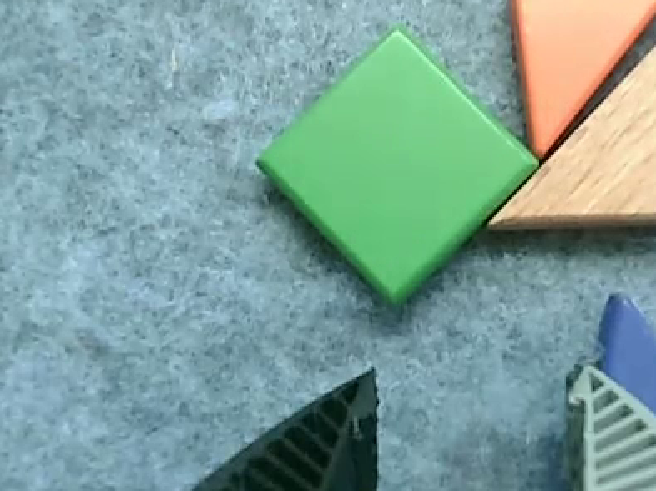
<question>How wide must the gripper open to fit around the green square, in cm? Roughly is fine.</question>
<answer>3 cm</answer>
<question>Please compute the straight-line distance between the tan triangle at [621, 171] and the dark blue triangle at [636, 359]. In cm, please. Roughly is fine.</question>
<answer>3 cm</answer>
